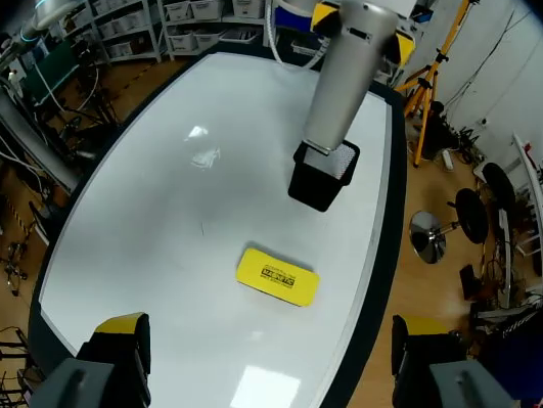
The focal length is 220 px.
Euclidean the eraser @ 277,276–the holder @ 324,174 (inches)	6
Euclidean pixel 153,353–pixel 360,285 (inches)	13
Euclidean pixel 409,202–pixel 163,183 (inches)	59
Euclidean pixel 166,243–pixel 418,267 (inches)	56
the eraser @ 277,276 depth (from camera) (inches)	11
